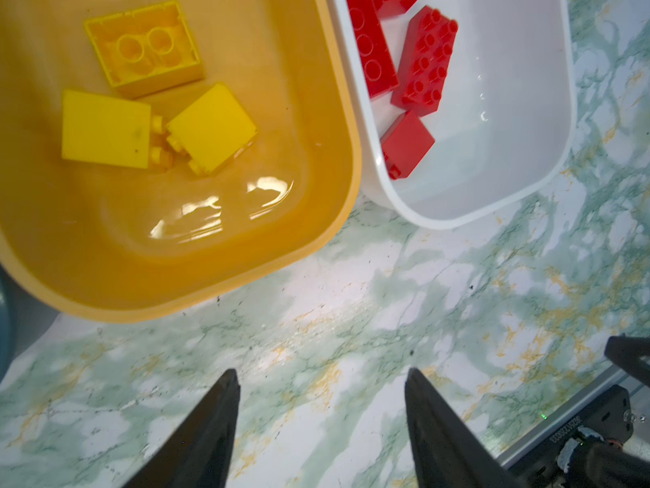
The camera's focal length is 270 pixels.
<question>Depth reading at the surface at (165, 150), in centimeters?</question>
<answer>15.1</answer>
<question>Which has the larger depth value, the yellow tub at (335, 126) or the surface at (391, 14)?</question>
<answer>surface at (391, 14)</answer>
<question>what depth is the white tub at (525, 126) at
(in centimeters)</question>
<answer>21.7</answer>
